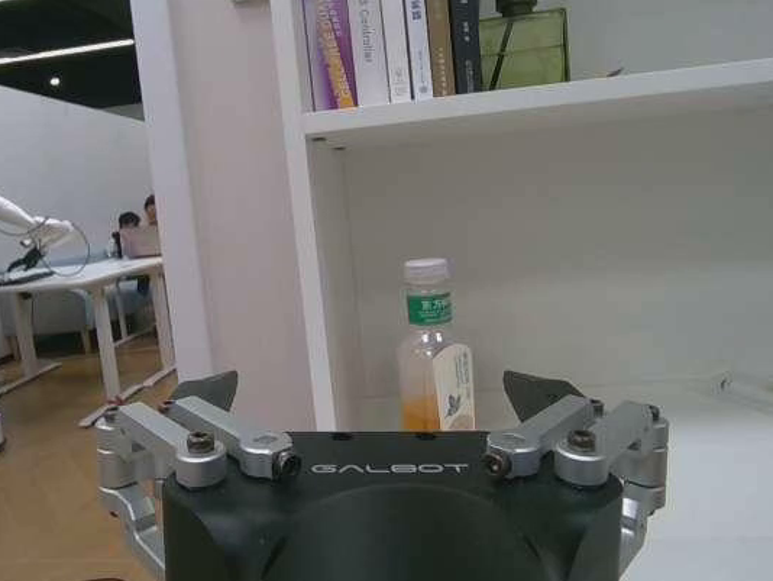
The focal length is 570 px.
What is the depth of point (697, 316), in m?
0.696
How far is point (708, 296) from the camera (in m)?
0.692
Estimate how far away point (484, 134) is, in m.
0.671
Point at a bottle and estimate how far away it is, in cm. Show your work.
Position in the image: (433, 351)
Edges: (400, 347), (465, 343)
Apparent size = sqrt((465 - 400)^2 + (347 - 343)^2) = 65 px
Real size ≈ 5.9 cm
Depth = focal length * real size / apparent size = 570 * 5.9 / 65 = 51.7 cm
